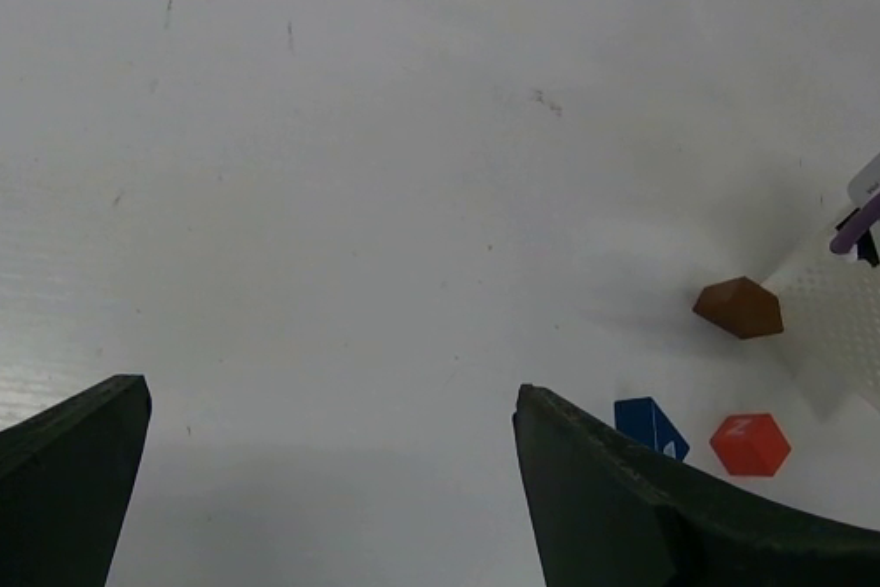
would moving the gripper left put more distance between it and the red cube near (751, 448)? Yes or no?
Answer:
yes
Does the brown block near (741, 304) lie more than 800mm away from the gripper's fingertips in a direct line? Yes or no?
Answer:
no
To reach the brown block near (741, 304), which vertical direction in the picture must the red cube near (751, 448) travel?
Answer:
up
